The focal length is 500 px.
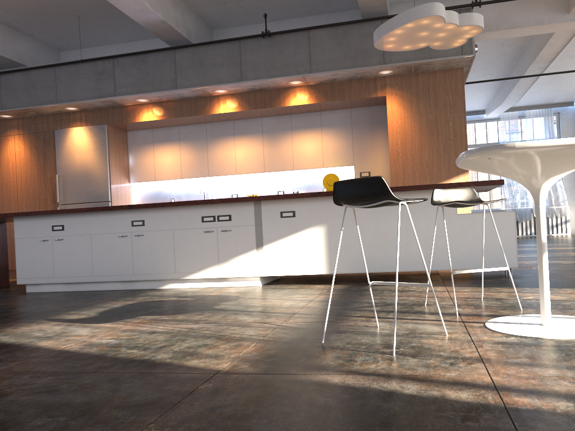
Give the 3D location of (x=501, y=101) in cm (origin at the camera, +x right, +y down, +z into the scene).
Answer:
(488, -317, 1261)

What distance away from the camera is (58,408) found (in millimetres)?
1772

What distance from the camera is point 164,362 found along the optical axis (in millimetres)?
2328

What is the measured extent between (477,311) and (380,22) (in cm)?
475

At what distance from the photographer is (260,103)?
7.52 meters

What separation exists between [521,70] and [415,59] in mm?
4835

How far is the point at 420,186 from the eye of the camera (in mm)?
4856

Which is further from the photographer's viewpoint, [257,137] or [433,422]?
[257,137]

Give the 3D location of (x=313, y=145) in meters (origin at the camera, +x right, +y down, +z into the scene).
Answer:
(0.08, -1.29, 7.90)

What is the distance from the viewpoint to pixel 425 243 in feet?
16.3

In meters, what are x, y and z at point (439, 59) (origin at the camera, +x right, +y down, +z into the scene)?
(1.70, -2.18, 6.49)

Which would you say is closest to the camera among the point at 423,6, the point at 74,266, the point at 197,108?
the point at 423,6

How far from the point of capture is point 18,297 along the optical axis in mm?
5533

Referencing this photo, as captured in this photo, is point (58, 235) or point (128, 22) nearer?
point (58, 235)

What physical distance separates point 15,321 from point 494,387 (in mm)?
3542

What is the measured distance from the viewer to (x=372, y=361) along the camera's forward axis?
7.12 ft

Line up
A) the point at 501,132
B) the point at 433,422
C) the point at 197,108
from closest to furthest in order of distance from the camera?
the point at 433,422
the point at 197,108
the point at 501,132

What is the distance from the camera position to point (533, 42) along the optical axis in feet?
30.0

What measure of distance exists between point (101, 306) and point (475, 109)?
44.3 ft

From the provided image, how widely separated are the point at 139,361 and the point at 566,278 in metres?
3.93

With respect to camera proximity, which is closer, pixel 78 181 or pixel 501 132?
pixel 78 181

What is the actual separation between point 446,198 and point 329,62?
12.9 feet

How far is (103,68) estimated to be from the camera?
24.6 feet
